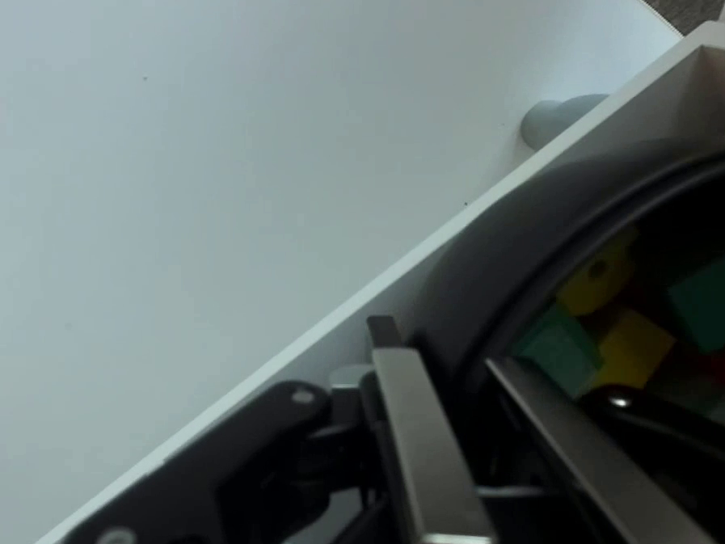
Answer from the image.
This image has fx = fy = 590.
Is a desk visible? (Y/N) Y
